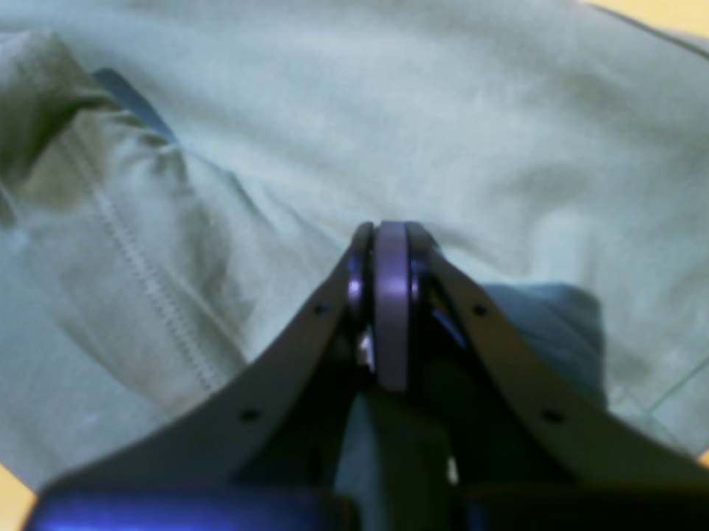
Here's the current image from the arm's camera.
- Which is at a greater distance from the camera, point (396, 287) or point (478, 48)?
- Point (478, 48) is deeper.
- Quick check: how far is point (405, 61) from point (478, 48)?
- Somewhere around 0.024 m.
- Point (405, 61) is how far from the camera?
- 0.135 m or so.
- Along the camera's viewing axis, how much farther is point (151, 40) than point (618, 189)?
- It's 0.032 m deeper.
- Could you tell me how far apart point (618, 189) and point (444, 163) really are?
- approx 0.057 m
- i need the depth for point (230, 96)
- It's 0.148 m away.
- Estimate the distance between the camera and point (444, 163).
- Around 0.133 m.
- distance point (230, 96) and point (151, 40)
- Close to 0.036 m.
